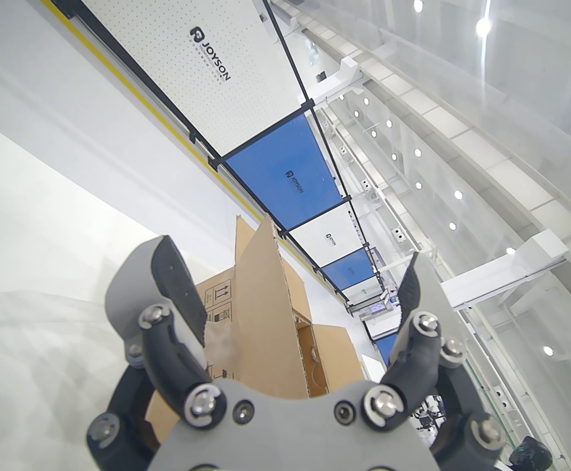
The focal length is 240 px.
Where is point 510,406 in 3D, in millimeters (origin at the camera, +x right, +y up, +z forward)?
(6788, -5179, 6276)

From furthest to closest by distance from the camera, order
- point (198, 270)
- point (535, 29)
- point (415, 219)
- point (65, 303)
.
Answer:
point (415, 219) → point (535, 29) → point (198, 270) → point (65, 303)

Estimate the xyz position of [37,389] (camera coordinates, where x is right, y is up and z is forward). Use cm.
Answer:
(-25.4, -15.6, 22.7)

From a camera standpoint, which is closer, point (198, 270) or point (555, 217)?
point (198, 270)

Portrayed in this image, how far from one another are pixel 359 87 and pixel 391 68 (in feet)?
3.811

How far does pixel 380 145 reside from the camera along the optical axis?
9.358 meters

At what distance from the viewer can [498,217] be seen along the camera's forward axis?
254.58 inches

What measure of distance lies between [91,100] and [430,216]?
9.432 m

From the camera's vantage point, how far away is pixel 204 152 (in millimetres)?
2416

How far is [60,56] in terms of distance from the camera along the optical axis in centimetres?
124.7

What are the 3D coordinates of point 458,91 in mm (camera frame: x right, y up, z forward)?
(4731, 3954, 6261)

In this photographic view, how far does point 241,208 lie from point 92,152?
1.546 metres

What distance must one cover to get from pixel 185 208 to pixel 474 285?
7.322 m

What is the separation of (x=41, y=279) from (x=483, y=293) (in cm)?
792.9

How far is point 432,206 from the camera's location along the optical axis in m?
8.297

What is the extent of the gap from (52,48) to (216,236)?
4.618 feet

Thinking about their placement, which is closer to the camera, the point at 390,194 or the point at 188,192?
the point at 188,192

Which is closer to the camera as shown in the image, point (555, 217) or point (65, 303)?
point (65, 303)

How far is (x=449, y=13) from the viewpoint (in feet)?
16.829

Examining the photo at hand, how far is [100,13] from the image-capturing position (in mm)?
1497

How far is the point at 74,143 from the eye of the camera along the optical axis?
3.643ft

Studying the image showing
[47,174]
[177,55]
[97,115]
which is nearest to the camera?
[47,174]

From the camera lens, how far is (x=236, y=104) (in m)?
2.114
